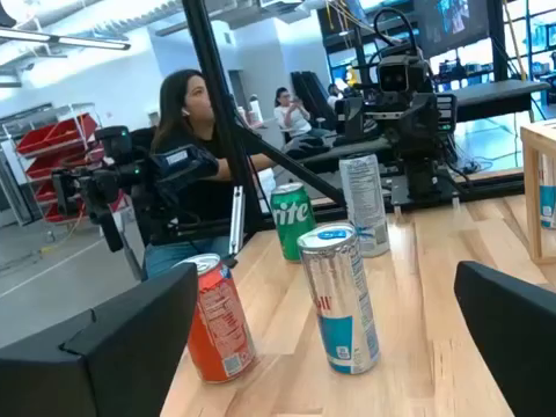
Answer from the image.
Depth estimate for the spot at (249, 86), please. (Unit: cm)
490.0 cm

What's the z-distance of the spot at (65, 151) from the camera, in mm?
4724 mm

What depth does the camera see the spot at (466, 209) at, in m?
0.657 m

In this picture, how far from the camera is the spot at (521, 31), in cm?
394.7 cm

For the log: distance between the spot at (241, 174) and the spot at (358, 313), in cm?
52.2 cm

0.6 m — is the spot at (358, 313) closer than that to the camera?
Yes

